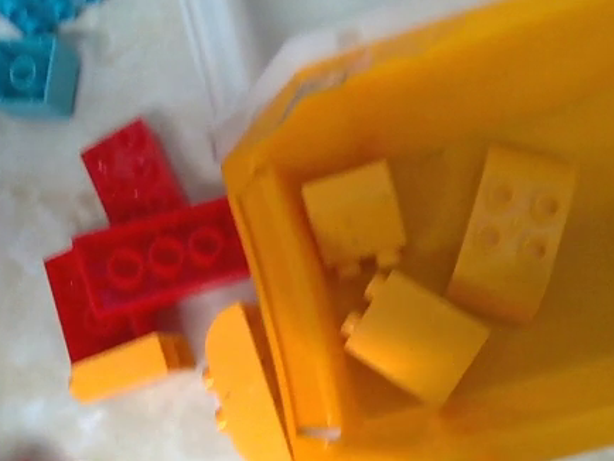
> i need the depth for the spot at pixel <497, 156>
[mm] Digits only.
213
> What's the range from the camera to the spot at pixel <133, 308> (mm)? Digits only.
200
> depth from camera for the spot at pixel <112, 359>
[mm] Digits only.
204
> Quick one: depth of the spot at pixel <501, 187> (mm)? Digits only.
207
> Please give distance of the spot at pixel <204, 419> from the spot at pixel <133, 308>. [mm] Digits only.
60
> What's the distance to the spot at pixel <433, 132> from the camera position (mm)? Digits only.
219
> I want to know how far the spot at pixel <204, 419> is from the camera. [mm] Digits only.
226
